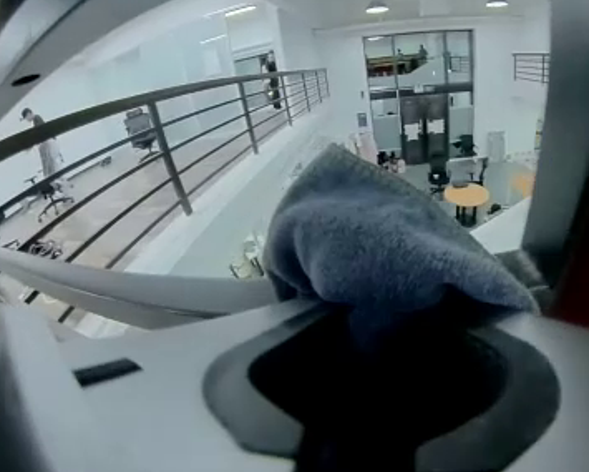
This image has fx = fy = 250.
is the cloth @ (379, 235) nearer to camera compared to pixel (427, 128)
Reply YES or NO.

YES

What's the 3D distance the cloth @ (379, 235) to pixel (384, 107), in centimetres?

About 859.3 cm, straight-line.

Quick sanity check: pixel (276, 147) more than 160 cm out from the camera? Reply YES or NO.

YES

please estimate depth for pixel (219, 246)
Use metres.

Maybe 2.005 m.

